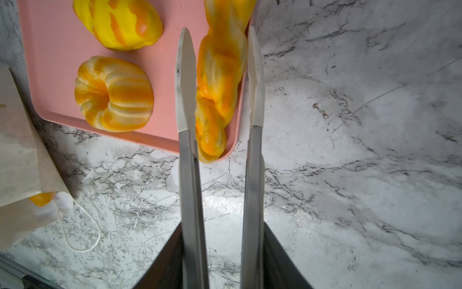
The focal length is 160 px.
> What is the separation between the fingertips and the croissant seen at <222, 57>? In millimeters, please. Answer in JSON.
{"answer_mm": 127}
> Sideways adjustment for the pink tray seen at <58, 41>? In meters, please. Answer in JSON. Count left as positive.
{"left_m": 0.262}
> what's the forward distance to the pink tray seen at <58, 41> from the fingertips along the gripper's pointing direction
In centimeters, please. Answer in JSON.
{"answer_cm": 23.7}
